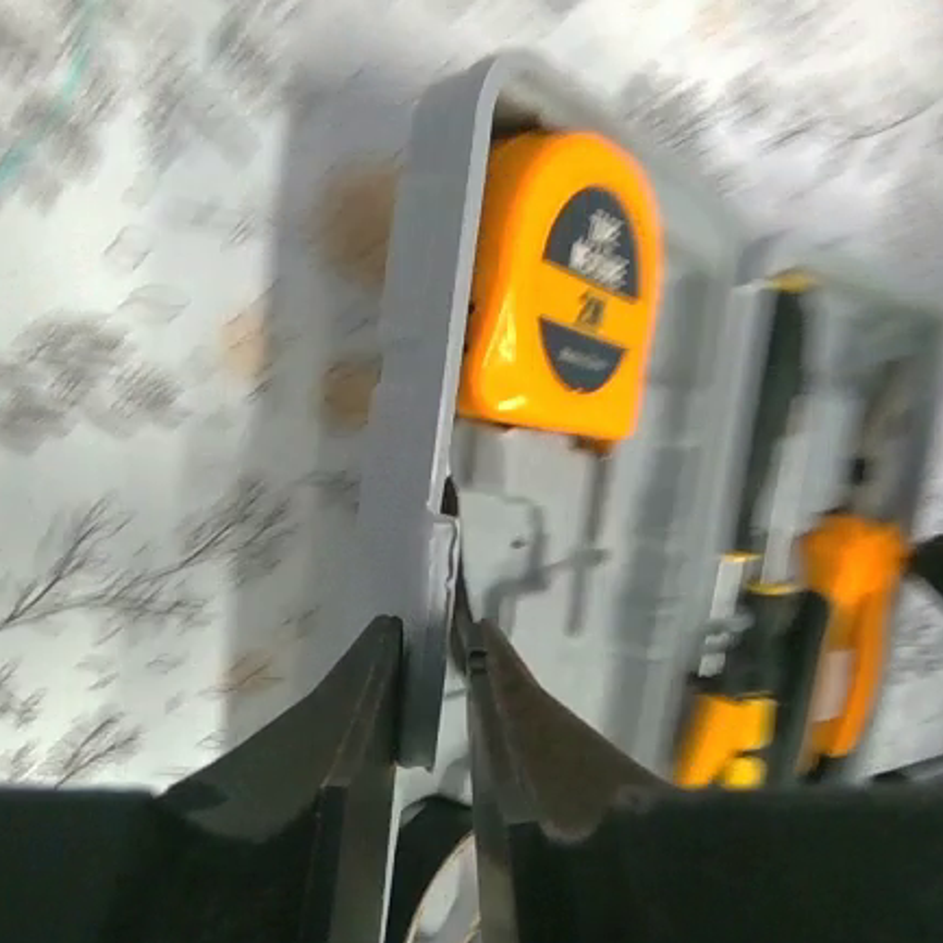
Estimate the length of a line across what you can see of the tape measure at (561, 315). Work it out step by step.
True size ≈ 5.6 cm
Edges: (546, 429), (587, 133)
Size in the image = √((587 - 546)² + (429 - 133)²) = 299 px
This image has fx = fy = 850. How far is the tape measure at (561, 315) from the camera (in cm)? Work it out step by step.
Depth = focal length · true size / size in the image = 850 · 5.6 / 299 = 15.9 cm
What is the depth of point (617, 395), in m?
0.181
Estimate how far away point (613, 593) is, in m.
0.248
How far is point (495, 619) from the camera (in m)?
0.213
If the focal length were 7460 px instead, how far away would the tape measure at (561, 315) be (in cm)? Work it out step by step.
Depth = focal length · true size / size in the image = 7460 · 5.6 / 299 = 139.7 cm
